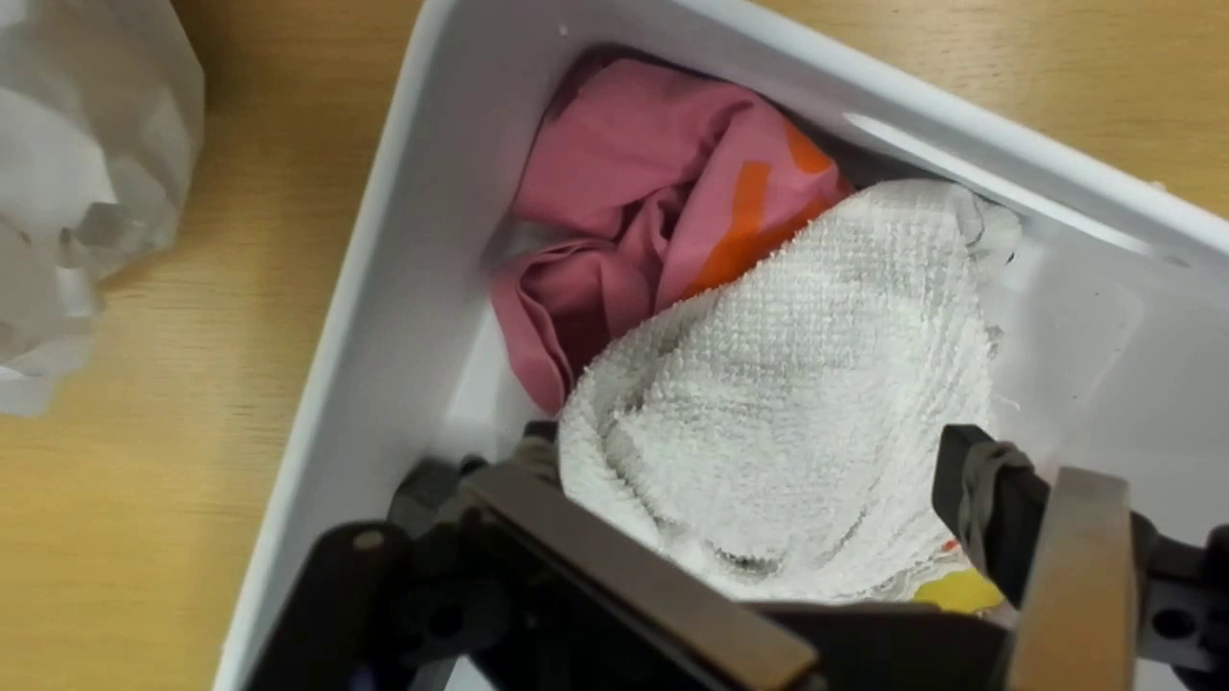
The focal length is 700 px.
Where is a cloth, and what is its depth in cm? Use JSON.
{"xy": [676, 171], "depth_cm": 24.8}
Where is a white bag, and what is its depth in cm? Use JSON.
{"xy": [100, 68], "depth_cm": 22.4}
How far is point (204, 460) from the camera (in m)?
0.36
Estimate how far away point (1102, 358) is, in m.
0.31
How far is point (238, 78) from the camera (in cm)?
29.7
